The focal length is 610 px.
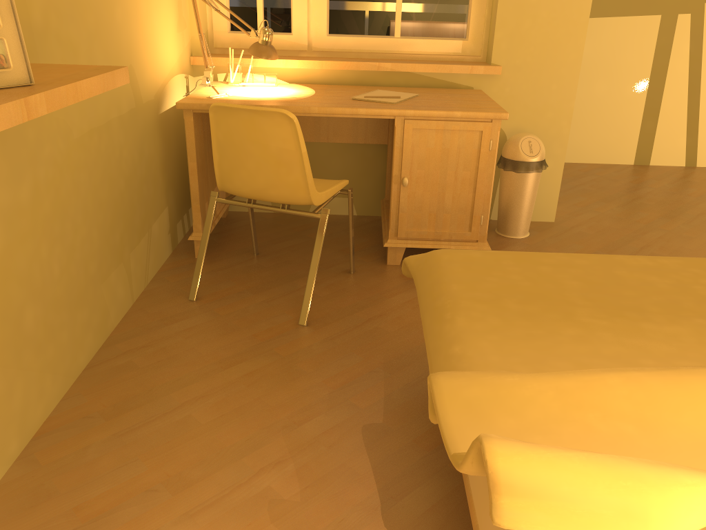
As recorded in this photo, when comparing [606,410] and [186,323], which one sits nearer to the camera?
[606,410]

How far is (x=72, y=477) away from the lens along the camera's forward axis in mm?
1571

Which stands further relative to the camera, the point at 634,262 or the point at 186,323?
the point at 186,323

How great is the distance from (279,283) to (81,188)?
0.95 meters

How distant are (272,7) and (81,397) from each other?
7.32ft

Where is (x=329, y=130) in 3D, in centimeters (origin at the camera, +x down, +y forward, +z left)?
(-71, 322, 12)

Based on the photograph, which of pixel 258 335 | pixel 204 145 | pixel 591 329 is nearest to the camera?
pixel 591 329

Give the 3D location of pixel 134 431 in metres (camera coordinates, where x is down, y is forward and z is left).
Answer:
(0.47, 1.74, 0.62)

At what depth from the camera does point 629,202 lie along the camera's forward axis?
3.85 m

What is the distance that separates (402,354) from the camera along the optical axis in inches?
84.9

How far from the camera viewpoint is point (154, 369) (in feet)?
6.65

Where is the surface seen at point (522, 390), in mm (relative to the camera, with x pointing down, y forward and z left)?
(244, 1183, -329)

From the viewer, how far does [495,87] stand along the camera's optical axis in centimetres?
319

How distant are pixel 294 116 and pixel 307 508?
4.20 feet

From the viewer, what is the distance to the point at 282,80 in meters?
3.19

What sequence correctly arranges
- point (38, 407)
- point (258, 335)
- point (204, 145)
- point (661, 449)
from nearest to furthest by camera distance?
point (661, 449) → point (38, 407) → point (258, 335) → point (204, 145)

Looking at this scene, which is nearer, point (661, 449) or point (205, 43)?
point (661, 449)

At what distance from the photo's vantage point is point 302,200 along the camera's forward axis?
2.32 meters

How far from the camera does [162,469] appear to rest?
5.28 ft

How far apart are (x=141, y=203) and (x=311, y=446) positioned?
132cm

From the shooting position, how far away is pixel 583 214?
3.62m

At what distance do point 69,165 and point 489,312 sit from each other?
132 cm

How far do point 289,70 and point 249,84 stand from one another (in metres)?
0.26
